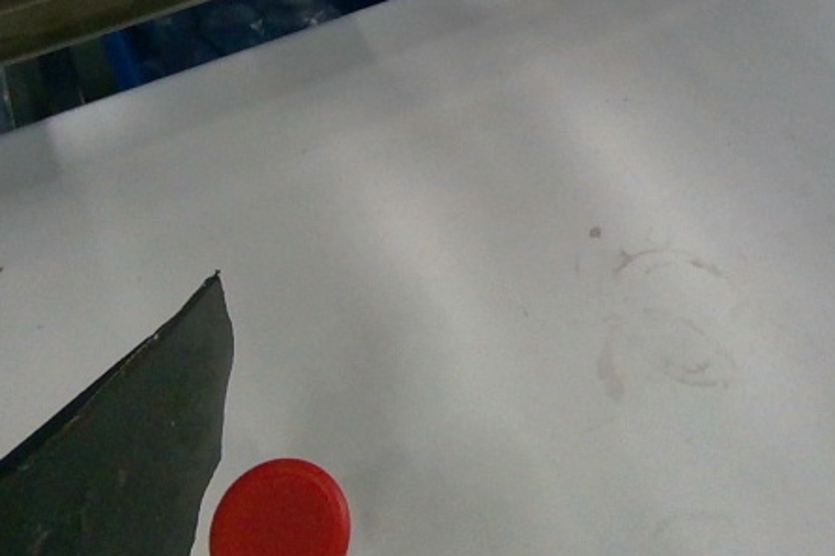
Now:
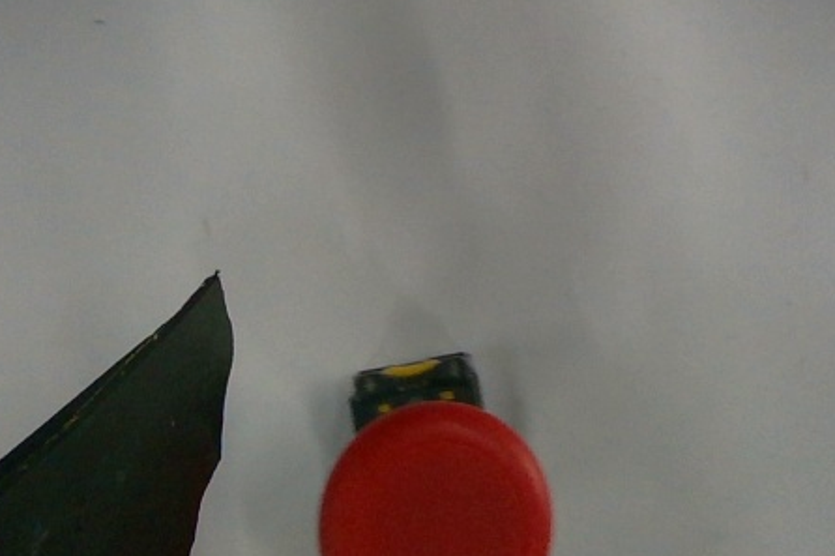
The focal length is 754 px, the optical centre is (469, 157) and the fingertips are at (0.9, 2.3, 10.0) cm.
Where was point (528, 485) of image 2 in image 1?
[335, 507]
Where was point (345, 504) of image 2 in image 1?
[230, 517]
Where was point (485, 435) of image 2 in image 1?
[311, 473]
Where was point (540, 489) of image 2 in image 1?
[343, 511]
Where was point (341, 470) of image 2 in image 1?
[227, 496]
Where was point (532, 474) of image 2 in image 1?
[339, 500]
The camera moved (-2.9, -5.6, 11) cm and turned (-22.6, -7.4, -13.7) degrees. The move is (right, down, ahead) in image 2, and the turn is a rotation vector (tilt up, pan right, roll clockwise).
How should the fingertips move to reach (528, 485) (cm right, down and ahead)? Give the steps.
Match in image 1: (335, 507)
Lens distortion: small
With the camera's turn undone = (335, 507) rotated by (22.6, 7.4, 13.7) degrees = (404, 161)
Parallax in y = 161 - 485 = -324 px
Pixels from centre = 161 - 157 = 4 px
Depth = (focal length * move down - pixels from centre * move ahead) / parallax = (754 * (-5.6) - 4 * 11) / (-324) = (-4222.4 - 44) / (-324) = -4266.4 / (-324) = 13.2 cm
Right of the camera = (x - centre x) * depth / focal length = (528 - 469) * 13.2 / 754 = 1.0 cm
Down from the camera = (y - centre y) * depth / focal length = (485 - 157) * 13.2 / 754 = 5.7 cm
From the fingertips = (right, down, depth) - fingertips = (1.0, 5.7, 13.2) - (0.9, 2.3, 10.0) = (0.1, 3.4, 3.2) cm
Between the fingers? no
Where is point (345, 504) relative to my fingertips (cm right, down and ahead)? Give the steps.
Match in image 1: (230, 517)
Lens distortion: small
With the camera's turn undone = (230, 517) rotated by (22.6, 7.4, 13.7) degrees = (313, 145)
Parallax in y = 145 - 504 = -359 px
Pixels from centre = 145 - 157 = -12 px
Depth = (focal length * move down - pixels from centre * move ahead) / parallax = (754 * (-5.6) - (-12) * 11) / (-359) = (-4222.4 - (-132)) / (-359) = -4090.4 / (-359) = 11.4 cm
Right of the camera = (x - centre x) * depth / focal length = (345 - 469) * 11.4 / 754 = -1.9 cm
Down from the camera = (y - centre y) * depth / focal length = (504 - 157) * 11.4 / 754 = 5.2 cm
From the fingertips = (right, down, depth) - fingertips = (-1.9, 5.2, 11.4) - (0.9, 2.3, 10.0) = (-2.8, 2.9, 1.4) cm
Between the fingers? no
